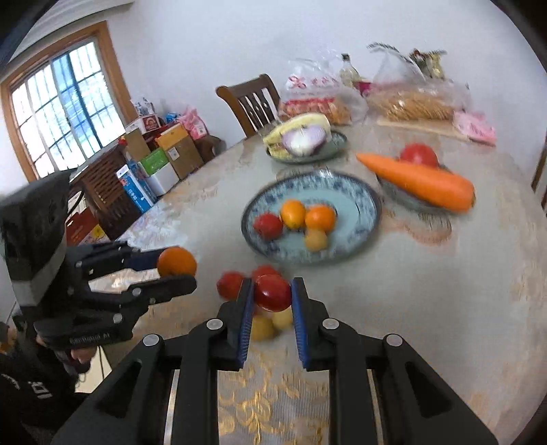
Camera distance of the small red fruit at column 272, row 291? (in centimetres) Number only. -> 11.4
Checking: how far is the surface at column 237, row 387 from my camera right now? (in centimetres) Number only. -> 14.0
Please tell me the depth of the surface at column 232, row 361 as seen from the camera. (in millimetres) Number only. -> 65
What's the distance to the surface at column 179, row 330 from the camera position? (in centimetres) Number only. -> 19.3
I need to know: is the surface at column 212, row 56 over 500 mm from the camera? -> Yes.
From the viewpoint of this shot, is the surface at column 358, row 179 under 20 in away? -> Yes.
